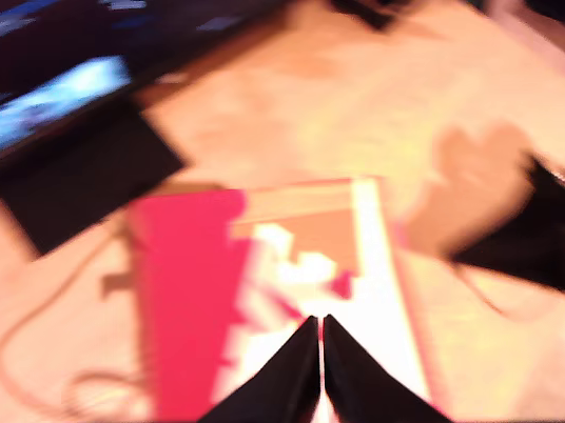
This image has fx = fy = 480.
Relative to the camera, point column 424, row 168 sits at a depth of 0.56 m.
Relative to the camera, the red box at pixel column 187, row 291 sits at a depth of 0.38 m.
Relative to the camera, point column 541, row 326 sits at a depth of 0.49 m.
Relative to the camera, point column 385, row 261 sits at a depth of 0.39 m.
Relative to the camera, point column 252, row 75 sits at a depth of 0.59 m.
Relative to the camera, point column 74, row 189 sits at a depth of 0.51 m.
